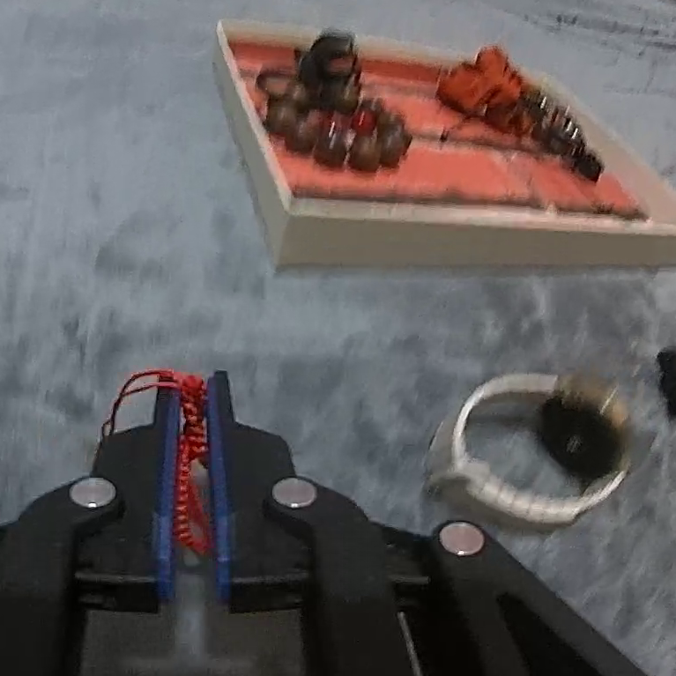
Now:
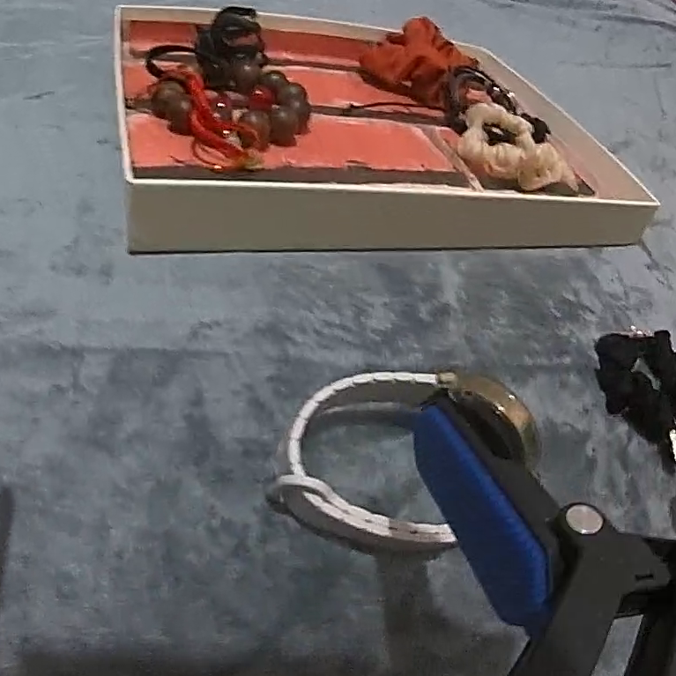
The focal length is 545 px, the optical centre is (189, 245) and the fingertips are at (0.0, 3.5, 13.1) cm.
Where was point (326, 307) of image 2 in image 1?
[449, 322]
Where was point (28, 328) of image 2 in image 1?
[196, 340]
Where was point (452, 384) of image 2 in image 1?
[566, 391]
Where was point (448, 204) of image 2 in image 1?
[538, 228]
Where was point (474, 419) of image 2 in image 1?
[584, 419]
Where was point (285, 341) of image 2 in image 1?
[421, 353]
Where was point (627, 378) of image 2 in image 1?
out of view
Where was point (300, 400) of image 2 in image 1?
[449, 404]
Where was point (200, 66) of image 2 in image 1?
[305, 89]
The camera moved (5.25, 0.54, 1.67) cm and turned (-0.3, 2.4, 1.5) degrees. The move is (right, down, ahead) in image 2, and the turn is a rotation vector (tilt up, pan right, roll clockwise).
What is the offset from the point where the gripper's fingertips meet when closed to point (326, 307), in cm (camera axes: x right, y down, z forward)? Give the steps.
In image 1: (449, 322)
Lens distortion: too large to triangulate
Depth ≈ 20.7 cm
Right of the camera = (x - centre x) * depth / focal length = (326 - 189) * 20.7 / 545 = 5.2 cm
Down from the camera = (y - centre y) * depth / focal length = (307 - 245) * 20.7 / 545 = 2.4 cm
From the fingertips = (right, down, depth) - fingertips = (5.2, 2.4, 20.7) - (0.0, 3.5, 13.1) = (5.2, -1.1, 7.6) cm
Would the fingertips close on that exact spot? no
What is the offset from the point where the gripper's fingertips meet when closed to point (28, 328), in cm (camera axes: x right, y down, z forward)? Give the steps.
In image 1: (196, 340)
Lens distortion: small
With the camera's turn undone = (196, 340) rotated by (0.3, -2.4, -1.5) degrees = (176, 337)
Parallax in x = 176 - 28 = 148 px
Pixels from centre = 176 - 189 = -13 px
Depth = (focal length * move right - pixels from centre * move ahead) / parallax = (545 * 5.25 - (-13) * 1.67) / 148 = (2861.25 - (-21.71)) / 148 = 2882.96 / 148 = 19.5 cm
Right of the camera ≈ -6.0 cm
Down from the camera ≈ 3.1 cm
From the fingertips = (right, down, depth) - fingertips = (-6.0, 3.1, 19.5) - (0.0, 3.5, 13.1) = (-6.0, -0.4, 6.4) cm
Would the fingertips close on that exact spot? no
